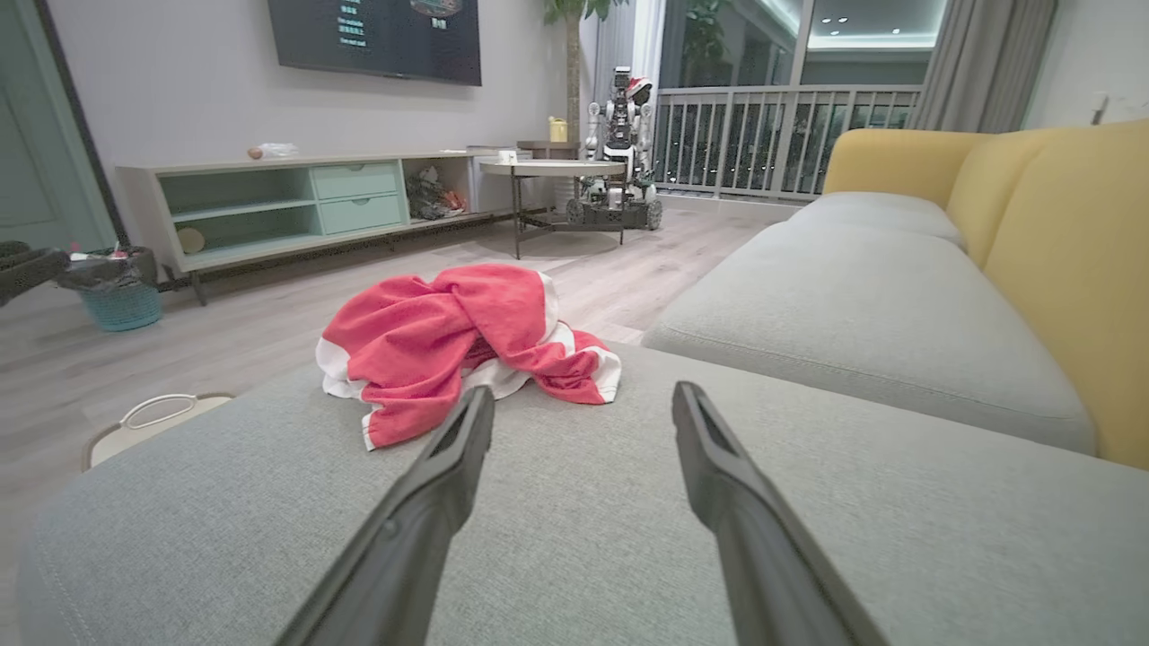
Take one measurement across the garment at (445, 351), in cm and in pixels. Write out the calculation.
True size ~ 23.8 cm
Opposite edges: (323, 376), (569, 326)
Apparent size = sqrt((569 - 323)**2 + (376 - 326)**2) = 251 px
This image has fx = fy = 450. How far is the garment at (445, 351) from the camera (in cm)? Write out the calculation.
Distance from the camera = focal length * true size / apparent size = 450 * 23.8 / 251 = 42.7 cm
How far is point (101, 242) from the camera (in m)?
1.593
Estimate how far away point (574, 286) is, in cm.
190.8
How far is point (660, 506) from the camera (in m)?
0.277
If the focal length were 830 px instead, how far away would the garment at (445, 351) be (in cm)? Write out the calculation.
Distance from the camera = focal length * true size / apparent size = 830 * 23.8 / 251 = 78.7 cm
